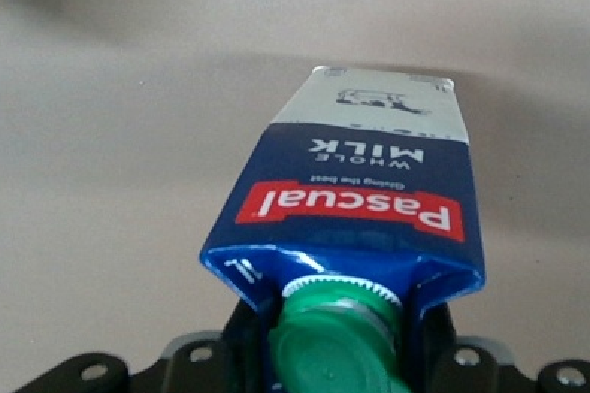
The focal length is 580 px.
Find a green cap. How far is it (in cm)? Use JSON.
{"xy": [333, 336], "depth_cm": 12.3}
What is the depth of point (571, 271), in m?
0.415
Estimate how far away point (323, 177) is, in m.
0.164
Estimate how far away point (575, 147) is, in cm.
39.9
